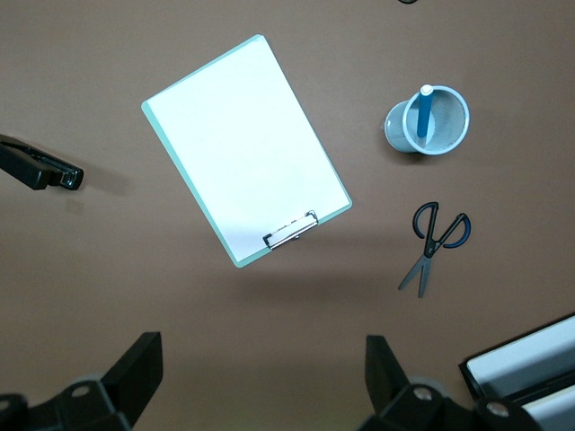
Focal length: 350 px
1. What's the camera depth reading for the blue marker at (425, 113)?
469 millimeters
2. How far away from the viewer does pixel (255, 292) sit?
593 millimeters
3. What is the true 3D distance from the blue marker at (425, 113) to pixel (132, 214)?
477 millimeters
